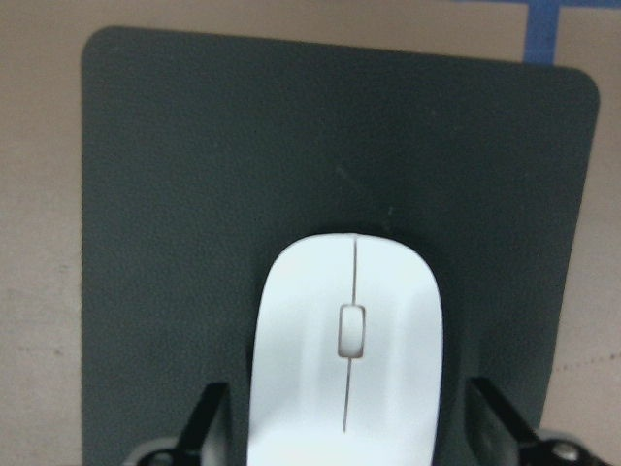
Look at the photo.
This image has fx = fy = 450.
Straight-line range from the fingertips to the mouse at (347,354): 3 cm.
